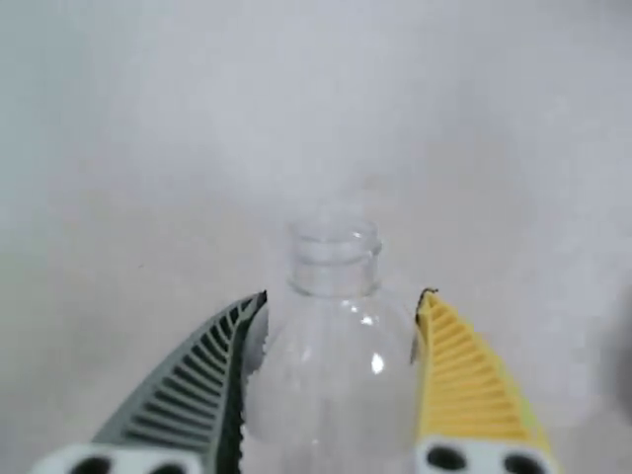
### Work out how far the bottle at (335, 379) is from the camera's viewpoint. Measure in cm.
12.7 cm.

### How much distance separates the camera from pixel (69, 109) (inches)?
8.3 in.

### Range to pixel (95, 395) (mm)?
171 mm.

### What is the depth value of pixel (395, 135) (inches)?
8.9 in.

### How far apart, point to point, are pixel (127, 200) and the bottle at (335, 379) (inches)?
5.0 in.

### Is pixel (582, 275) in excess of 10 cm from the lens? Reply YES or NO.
YES.

